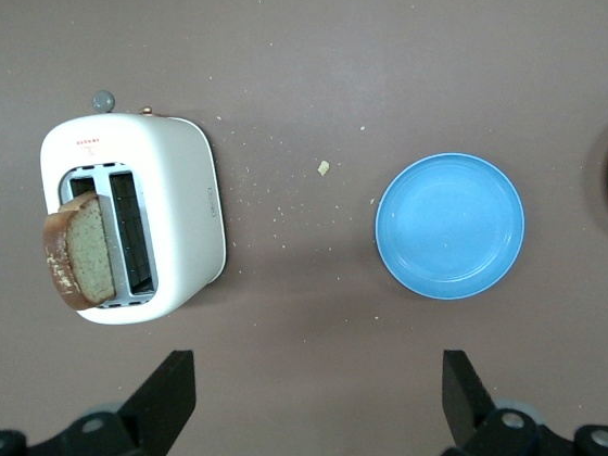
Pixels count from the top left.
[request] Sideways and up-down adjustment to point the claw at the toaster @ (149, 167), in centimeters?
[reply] 18.9 centimeters to the left / 7.2 centimeters up
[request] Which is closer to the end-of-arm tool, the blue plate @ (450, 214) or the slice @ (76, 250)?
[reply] The slice
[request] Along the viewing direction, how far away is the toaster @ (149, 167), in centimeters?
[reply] 42.2 centimeters
